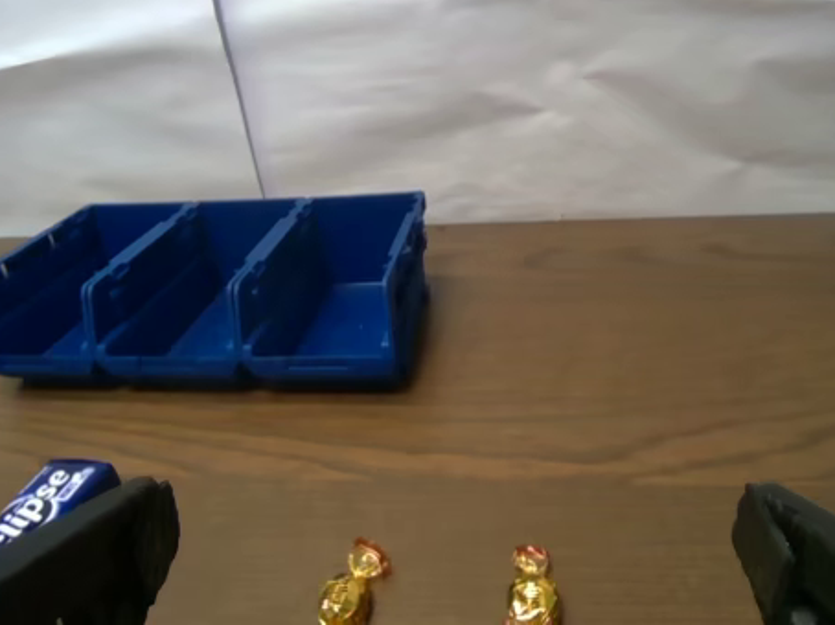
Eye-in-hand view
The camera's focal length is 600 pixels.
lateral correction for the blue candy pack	Left.
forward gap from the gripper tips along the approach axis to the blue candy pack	15 cm.
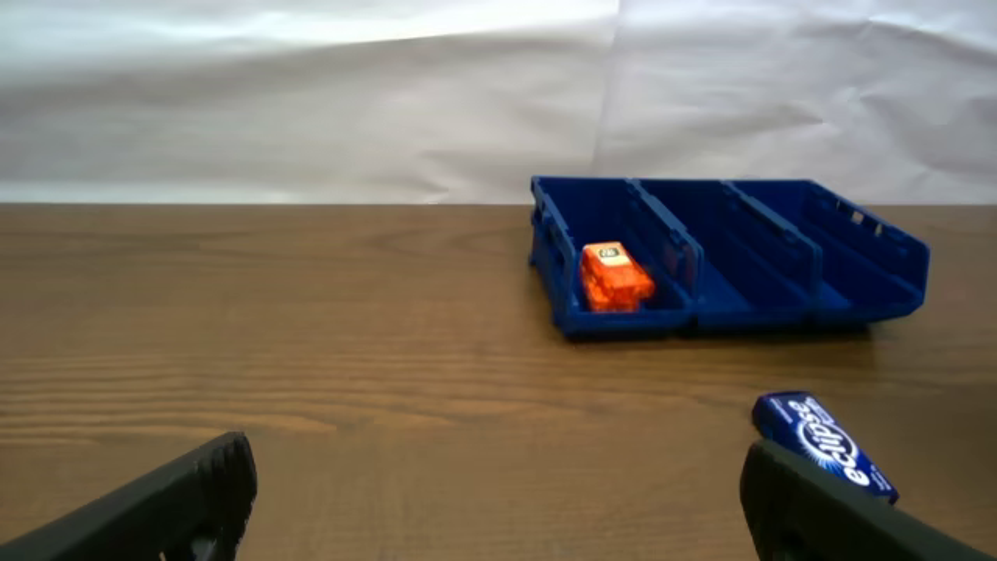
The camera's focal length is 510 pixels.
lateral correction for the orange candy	Right.
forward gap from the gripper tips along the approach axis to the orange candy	29 cm.
